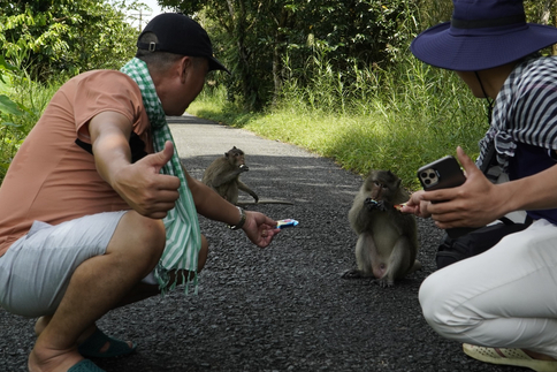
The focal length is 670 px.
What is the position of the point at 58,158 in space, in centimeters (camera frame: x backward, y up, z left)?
(-262, 11, 84)

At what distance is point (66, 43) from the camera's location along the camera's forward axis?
16760mm

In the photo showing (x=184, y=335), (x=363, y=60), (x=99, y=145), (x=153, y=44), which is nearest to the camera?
(x=99, y=145)

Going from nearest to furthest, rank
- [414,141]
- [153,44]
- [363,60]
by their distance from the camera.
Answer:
[153,44]
[414,141]
[363,60]

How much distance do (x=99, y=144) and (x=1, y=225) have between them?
69 cm

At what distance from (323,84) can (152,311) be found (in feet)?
40.6

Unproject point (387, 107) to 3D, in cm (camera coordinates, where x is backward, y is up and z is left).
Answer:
(-1163, 136, -189)

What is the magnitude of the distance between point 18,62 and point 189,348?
17.8 feet

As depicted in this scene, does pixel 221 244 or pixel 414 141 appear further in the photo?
pixel 414 141

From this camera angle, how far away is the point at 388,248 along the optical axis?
4.61 m

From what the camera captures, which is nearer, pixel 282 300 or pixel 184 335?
pixel 184 335

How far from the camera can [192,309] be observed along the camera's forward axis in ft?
12.7

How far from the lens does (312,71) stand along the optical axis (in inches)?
724

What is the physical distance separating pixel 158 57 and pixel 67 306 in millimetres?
1036

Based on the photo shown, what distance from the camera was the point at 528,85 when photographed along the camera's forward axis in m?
2.28

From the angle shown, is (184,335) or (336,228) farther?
(336,228)

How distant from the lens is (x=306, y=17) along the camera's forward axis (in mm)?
18011

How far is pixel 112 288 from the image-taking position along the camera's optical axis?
2.51m

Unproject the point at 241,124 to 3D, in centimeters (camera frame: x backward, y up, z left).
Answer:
(-2112, 191, 116)

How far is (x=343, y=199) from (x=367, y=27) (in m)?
10.4

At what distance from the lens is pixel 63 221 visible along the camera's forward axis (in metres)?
2.62

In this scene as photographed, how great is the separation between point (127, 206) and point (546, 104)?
168 cm

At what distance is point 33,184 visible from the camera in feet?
8.64
